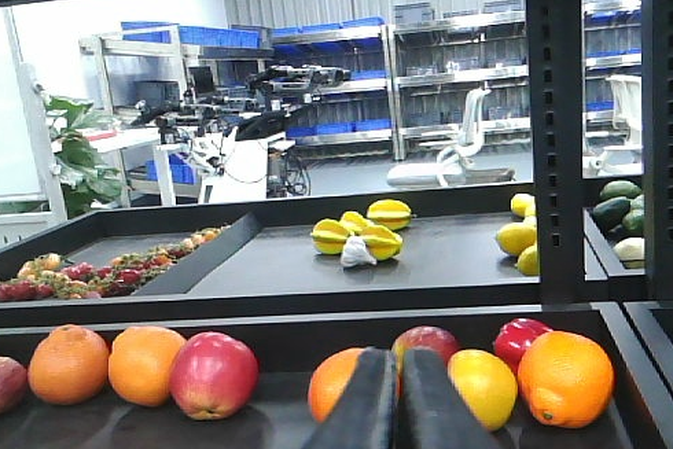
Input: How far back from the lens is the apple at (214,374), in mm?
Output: It's about 730 mm away.
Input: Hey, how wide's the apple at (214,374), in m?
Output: It measures about 0.091 m.
